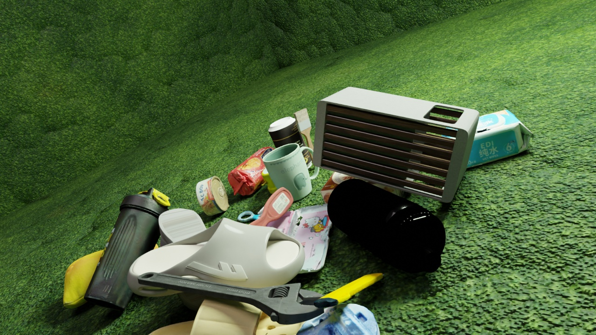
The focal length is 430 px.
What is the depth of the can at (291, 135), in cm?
104.3
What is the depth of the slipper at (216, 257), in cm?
61.1
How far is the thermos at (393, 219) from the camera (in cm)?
58.6
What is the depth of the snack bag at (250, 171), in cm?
106.8
